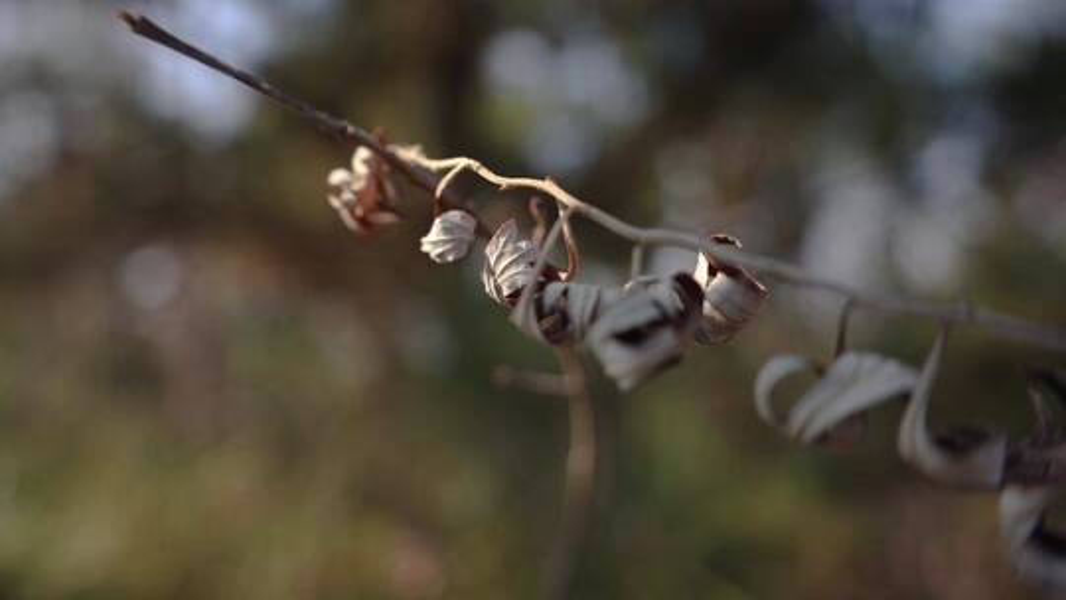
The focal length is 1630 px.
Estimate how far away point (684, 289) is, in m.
0.193
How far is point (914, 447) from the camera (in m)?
0.177
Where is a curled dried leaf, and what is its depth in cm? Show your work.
Pixel: (832, 393)
Endpoints: (757, 409), (916, 375)
Size in pixels = sqrt((916 - 757)^2 + (409 - 375)^2) = 163 px
True size: about 1.8 cm
Depth = focal length * true size / size in pixels = 1630 * 1.8 / 163 = 18.0 cm
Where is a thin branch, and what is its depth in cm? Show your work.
Pixel: (297, 105)
Endpoints: (123, 10), (490, 231)
Size in pixels = sqrt((490 - 123)^2 + (231 - 10)^2) = 428 px
True size: about 6.0 cm
Depth = focal length * true size / size in pixels = 1630 * 6.0 / 428 = 22.9 cm
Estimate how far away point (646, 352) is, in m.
0.182
